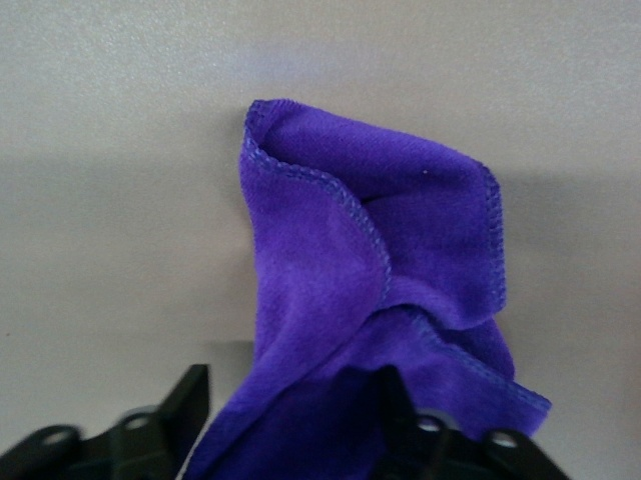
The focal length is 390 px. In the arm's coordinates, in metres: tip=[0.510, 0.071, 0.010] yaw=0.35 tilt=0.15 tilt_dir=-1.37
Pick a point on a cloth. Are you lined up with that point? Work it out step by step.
Cloth: at (377, 220)
Where the gripper would land: (297, 382)
Gap right in the picture: about 0.031 m
Gap up in the picture: about 0.072 m
Picture right, in the arm's axes = (cos(yaw), sin(yaw)) = (cos(0.35), sin(0.35)) = (0.939, 0.343)
Picture up, in the arm's axes = (-sin(yaw), cos(yaw)) = (-0.343, 0.939)
Move = gap right * picture right + gap up * picture up = 0.031 * (0.939, 0.343) + 0.072 * (-0.343, 0.939) = (0.004, 0.078) m
Target = tip + move = (0.510, 0.071) + (0.004, 0.078) = (0.514, 0.149) m
Length of the move = sqrt(0.004^2 + 0.078^2) = 0.078 m
Lined up (within 0.02 m)? 0.078 >= 0.02, so no
